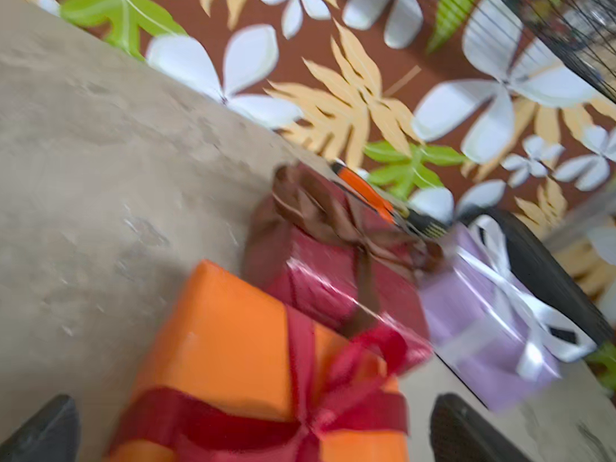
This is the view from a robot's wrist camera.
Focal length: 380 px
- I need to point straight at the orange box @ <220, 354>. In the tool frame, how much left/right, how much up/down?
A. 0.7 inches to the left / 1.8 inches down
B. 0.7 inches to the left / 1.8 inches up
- A
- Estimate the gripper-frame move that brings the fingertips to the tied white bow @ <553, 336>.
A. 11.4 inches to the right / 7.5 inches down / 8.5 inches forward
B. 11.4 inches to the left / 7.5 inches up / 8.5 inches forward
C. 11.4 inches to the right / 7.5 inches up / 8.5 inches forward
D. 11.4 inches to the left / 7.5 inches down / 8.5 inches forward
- A
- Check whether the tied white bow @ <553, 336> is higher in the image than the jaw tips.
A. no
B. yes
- B
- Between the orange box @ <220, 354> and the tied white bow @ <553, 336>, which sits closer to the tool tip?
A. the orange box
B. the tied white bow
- A
